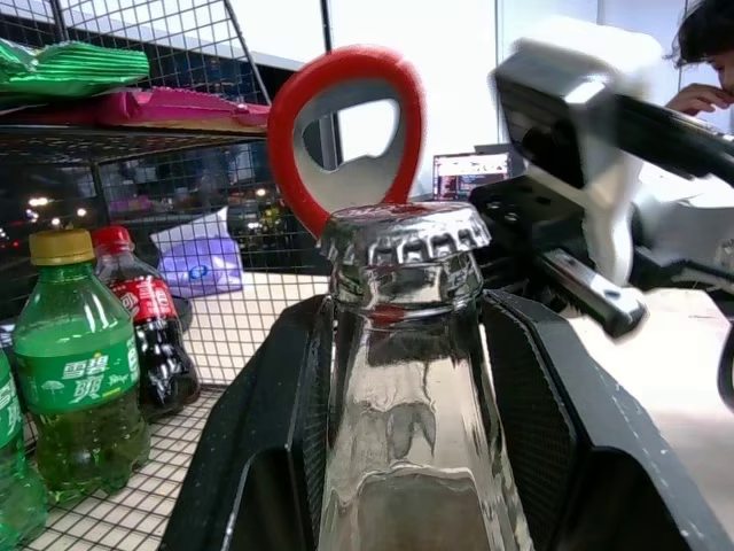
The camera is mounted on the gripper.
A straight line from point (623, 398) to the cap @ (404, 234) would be 4 cm long.
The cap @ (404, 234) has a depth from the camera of 8 cm.
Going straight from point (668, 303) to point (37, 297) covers 58 cm.
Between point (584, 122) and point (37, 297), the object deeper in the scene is point (37, 297).
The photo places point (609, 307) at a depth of 13 cm.
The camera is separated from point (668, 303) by 50 cm.
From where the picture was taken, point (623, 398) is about 6 cm away.
